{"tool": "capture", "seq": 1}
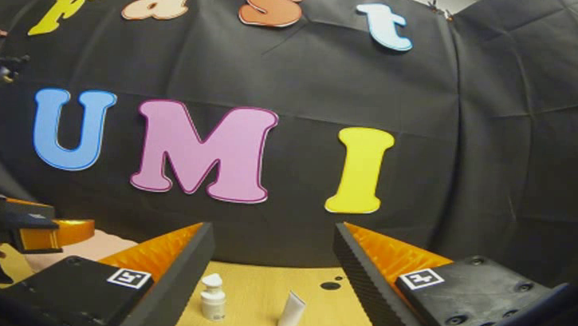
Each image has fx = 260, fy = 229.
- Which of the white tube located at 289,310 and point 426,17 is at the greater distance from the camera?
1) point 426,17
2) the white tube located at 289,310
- 1)
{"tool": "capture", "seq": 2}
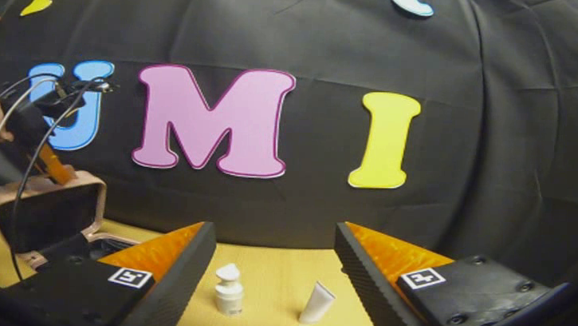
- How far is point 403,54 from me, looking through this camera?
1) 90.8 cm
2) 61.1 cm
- 2)
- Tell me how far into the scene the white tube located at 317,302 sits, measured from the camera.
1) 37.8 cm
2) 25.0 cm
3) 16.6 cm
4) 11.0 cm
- 1)
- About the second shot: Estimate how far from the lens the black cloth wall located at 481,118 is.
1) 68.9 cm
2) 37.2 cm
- 1)
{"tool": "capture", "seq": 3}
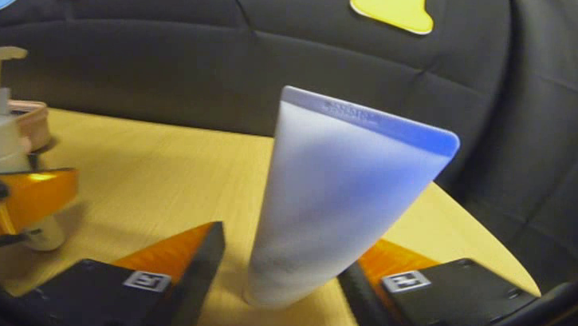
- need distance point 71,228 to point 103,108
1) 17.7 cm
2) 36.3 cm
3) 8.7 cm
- 2)
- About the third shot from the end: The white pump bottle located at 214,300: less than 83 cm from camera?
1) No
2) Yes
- 2)
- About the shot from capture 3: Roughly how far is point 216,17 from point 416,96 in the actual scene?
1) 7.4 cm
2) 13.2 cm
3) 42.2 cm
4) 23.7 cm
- 3)
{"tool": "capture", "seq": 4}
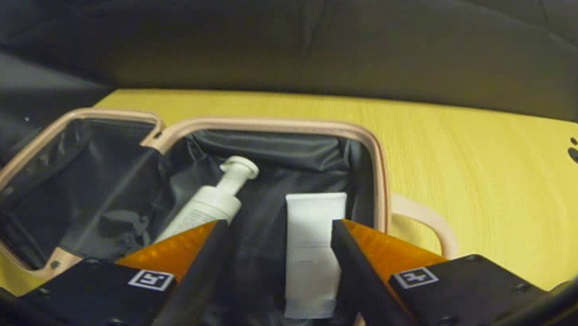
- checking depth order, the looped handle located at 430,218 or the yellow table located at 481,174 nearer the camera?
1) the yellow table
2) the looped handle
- 2)
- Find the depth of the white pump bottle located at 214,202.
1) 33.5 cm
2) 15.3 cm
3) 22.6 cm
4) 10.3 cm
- 3)
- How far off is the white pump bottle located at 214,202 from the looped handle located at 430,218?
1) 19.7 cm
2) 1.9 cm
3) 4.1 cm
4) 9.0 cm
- 1)
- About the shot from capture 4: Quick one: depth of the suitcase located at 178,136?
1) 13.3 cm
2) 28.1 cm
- 2)
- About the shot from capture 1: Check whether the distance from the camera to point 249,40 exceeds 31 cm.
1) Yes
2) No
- 1)
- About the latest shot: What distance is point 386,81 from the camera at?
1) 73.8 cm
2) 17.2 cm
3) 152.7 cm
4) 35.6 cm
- 4)
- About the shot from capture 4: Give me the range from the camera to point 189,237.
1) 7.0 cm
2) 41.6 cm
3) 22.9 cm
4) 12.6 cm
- 4)
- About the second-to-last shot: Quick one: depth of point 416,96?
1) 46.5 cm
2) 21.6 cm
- 1)
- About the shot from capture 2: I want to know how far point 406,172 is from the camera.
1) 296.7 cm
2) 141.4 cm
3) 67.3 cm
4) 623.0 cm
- 3)
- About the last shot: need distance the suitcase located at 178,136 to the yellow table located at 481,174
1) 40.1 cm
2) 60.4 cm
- 1)
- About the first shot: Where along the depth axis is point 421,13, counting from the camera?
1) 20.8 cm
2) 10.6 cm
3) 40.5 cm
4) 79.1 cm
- 4)
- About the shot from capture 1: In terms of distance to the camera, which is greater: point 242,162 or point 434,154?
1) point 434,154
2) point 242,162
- 1)
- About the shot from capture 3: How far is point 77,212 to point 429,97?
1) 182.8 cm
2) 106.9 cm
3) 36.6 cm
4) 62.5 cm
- 4)
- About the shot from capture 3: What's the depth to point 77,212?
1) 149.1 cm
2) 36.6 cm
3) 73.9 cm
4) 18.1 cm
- 4)
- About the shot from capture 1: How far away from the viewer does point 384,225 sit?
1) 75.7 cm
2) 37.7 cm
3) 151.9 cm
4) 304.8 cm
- 1)
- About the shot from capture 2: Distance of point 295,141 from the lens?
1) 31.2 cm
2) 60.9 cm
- 2)
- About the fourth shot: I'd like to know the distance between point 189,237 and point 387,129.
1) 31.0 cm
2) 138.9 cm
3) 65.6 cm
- 1)
